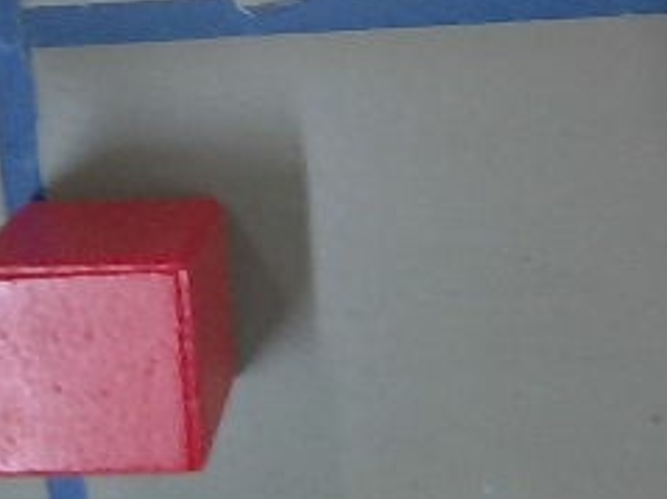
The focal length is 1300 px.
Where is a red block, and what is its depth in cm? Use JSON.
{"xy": [96, 299], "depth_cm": 27.3}
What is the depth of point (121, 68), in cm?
30.9
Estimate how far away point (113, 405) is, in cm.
27.9
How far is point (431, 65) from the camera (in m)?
0.308
